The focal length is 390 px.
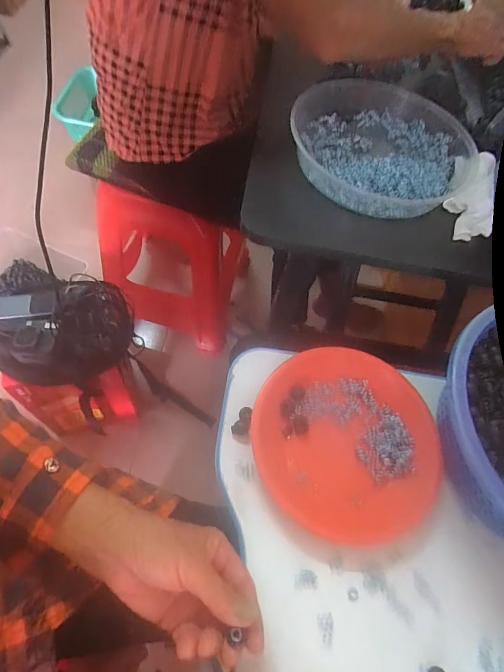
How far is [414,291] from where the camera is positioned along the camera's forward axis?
604 mm

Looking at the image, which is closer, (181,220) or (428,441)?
(428,441)

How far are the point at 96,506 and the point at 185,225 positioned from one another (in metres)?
0.610

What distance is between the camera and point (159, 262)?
1.315 meters

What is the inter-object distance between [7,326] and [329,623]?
0.715 metres

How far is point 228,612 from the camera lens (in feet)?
0.950

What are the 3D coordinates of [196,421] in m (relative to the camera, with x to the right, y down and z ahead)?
(-0.148, 0.227, 1.035)

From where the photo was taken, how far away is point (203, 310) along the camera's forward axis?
42.36 inches

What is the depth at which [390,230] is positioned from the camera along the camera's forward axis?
1.535 feet

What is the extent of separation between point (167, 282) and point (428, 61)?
0.919m

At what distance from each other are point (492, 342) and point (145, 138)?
592mm

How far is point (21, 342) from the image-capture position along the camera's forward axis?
2.337 feet

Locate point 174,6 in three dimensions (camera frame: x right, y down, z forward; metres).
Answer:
(-0.106, -0.453, 0.537)

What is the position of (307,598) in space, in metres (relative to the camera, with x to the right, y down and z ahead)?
(0.049, 0.232, 0.344)

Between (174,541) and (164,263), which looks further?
(164,263)

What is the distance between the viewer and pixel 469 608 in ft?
1.153

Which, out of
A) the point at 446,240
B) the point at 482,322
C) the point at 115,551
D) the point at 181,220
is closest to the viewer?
the point at 115,551

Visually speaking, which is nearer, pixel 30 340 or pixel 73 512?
pixel 73 512

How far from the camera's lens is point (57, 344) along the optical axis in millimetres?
714

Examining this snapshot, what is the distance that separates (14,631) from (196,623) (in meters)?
0.132

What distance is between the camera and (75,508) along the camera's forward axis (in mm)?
312

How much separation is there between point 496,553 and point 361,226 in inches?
14.45

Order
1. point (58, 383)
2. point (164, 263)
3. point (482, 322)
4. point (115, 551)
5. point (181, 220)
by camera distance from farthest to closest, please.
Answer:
point (164, 263), point (181, 220), point (58, 383), point (482, 322), point (115, 551)
